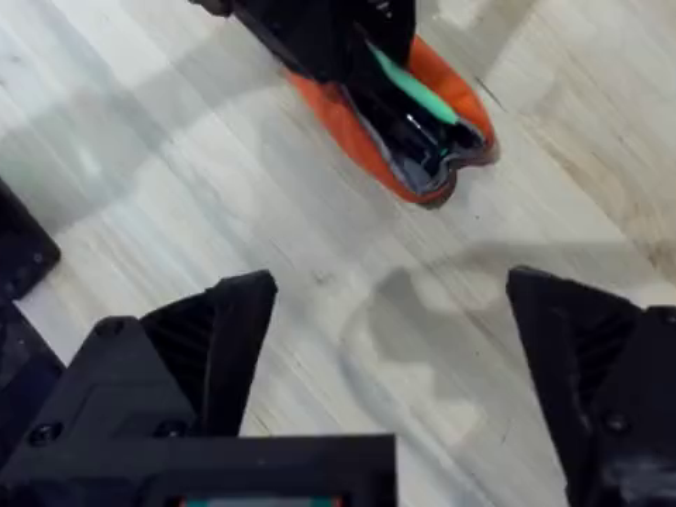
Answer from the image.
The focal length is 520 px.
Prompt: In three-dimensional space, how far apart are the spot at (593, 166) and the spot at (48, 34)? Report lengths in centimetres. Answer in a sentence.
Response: It comes to 49.9 centimetres.

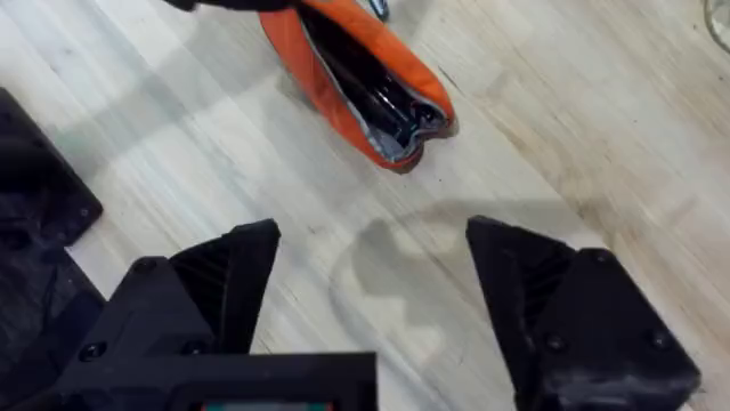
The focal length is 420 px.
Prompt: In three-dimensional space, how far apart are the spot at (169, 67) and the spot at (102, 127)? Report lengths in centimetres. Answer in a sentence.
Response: It comes to 10.6 centimetres.

